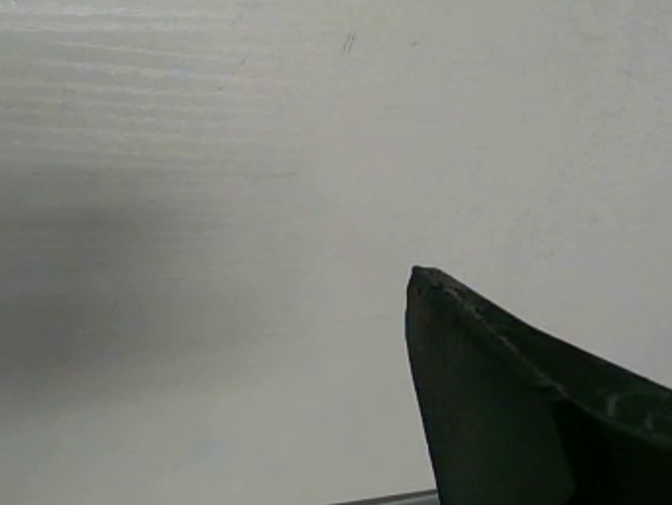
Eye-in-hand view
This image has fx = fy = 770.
lens-to-pixel (128, 248) distance ... 0.26 m
pixel (454, 93) to pixel (319, 460) dist ... 0.17 m
distance from camera to pixel (382, 450) ... 0.36 m
pixel (189, 83) distance to camera ... 0.25 m
measured distance pixel (169, 160) to pixel (382, 450) ... 0.17 m
sensor-to-pixel (73, 81) distance ... 0.23 m
